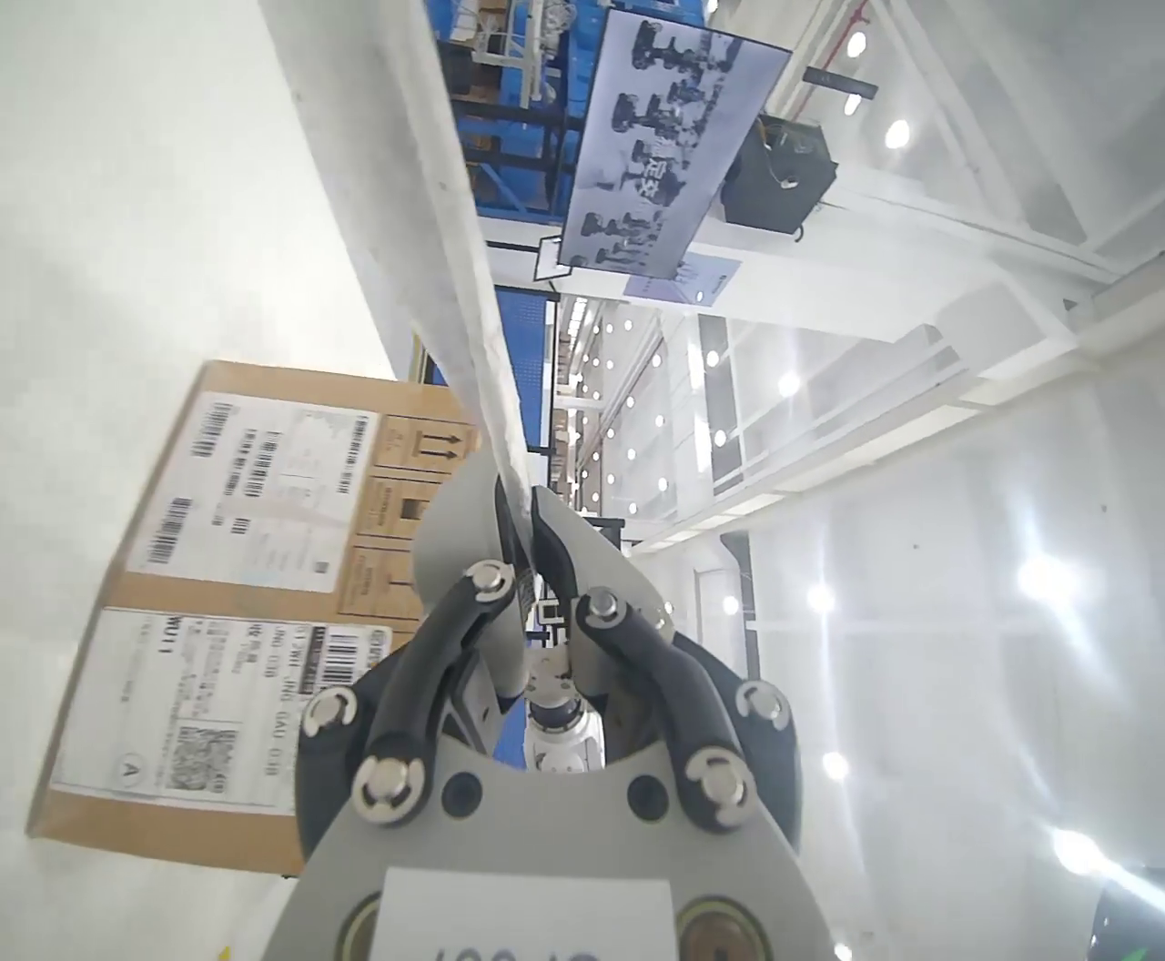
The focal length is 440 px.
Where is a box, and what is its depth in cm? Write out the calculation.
Position in the image: (260, 575)
Edges: (178, 860), (333, 374)
Size in the image = sqrt((333 - 178)^2 + (860 - 374)^2) = 510 px
Actual size: about 23.1 cm
Depth = focal length * actual size / size in the image = 440 * 23.1 / 510 = 19.9 cm
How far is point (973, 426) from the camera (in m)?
4.109
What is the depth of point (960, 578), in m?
3.860
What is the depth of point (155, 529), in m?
0.198
